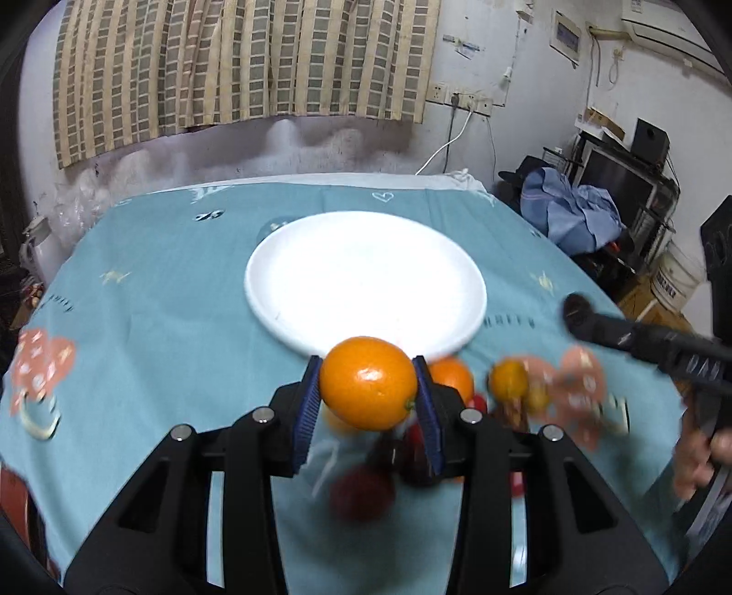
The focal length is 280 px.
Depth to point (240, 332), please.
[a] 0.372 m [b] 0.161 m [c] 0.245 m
[c] 0.245 m

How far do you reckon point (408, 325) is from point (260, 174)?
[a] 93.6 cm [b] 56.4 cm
[a] 93.6 cm

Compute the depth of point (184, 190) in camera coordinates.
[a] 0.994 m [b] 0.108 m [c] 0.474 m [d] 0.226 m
[c] 0.474 m

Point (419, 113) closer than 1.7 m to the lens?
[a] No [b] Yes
[b] Yes

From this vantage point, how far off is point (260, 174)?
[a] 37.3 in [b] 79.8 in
[a] 37.3 in

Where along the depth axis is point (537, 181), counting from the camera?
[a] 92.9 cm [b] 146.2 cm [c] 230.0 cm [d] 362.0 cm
[a] 92.9 cm

